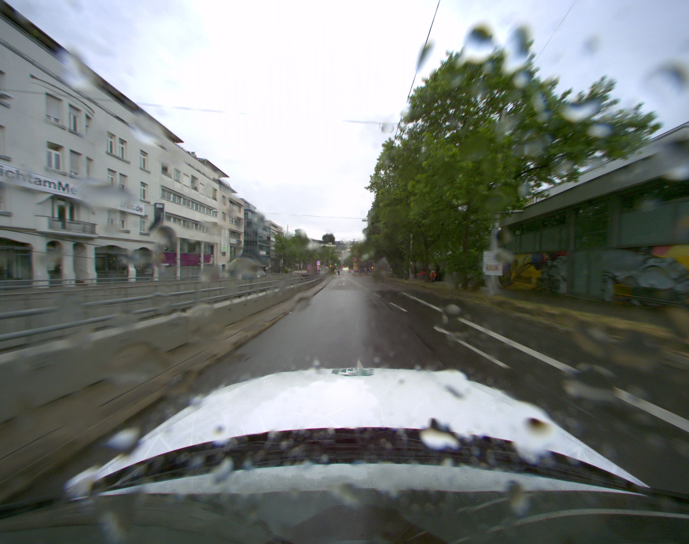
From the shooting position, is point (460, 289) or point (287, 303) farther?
point (460, 289)

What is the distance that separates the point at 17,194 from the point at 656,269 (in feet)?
115

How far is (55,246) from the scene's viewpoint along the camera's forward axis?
2010 centimetres

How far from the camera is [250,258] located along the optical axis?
72.0 meters

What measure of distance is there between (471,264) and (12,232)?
2916 cm

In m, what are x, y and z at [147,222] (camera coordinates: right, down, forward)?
(-22.87, -5.34, 29.21)

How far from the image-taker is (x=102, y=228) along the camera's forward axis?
23473 mm

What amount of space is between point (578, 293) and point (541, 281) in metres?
3.15

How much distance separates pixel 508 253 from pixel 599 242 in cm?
865

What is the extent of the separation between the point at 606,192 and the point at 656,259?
12.7 ft

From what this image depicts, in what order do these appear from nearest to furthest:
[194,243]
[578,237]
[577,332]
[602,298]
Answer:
[577,332] < [602,298] < [578,237] < [194,243]

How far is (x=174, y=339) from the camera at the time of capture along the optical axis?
15.3 feet

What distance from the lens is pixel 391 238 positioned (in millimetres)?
32738

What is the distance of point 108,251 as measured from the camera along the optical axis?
2399cm

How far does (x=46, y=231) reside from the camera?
18524 mm

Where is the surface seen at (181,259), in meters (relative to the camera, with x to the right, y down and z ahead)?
(-24.12, -1.62, 36.96)

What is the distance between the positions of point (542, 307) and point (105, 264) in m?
32.9

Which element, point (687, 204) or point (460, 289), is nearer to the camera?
point (687, 204)

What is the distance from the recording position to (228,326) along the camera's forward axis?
657 centimetres

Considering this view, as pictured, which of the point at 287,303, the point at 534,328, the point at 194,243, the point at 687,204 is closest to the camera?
the point at 687,204

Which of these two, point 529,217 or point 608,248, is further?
point 529,217

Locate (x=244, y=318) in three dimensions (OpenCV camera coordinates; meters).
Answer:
(-3.09, 1.41, 7.58)

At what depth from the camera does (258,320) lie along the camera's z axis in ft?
24.6
